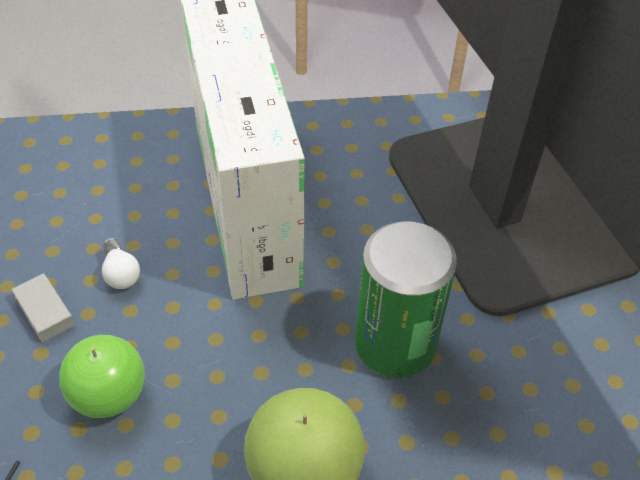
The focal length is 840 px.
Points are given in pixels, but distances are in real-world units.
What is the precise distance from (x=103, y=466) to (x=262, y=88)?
307mm

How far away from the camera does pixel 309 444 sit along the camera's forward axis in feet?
1.81

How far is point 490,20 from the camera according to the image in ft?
2.37

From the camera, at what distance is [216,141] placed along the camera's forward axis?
2.001ft

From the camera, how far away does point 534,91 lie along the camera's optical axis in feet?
2.08

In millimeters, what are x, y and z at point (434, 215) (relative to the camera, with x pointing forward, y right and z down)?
(766, 104, -22)

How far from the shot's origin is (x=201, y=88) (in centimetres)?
64.6

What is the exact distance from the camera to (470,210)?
2.528ft

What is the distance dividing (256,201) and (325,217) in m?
0.16

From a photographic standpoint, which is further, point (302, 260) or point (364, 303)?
point (302, 260)

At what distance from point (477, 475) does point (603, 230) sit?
0.879 feet

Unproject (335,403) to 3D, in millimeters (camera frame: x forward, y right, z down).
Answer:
(578, 11, 112)

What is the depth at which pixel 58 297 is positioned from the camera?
27.28 inches

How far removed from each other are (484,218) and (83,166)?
0.38 meters

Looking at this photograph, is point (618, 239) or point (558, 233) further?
point (558, 233)

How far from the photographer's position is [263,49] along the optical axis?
67.7cm
